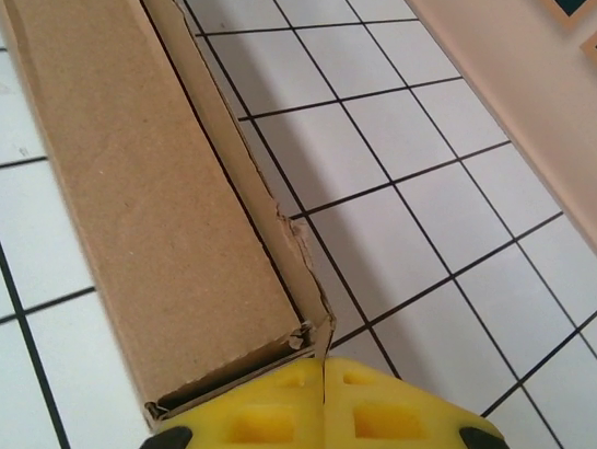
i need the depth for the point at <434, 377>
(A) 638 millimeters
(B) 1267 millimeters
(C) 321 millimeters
C
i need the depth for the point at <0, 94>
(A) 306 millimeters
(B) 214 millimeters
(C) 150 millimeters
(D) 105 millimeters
A
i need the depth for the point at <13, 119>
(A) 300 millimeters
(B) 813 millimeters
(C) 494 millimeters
A
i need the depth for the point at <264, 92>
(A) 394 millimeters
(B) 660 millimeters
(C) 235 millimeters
A
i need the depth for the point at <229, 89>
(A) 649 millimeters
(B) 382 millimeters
B
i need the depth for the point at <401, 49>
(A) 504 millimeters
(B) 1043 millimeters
A
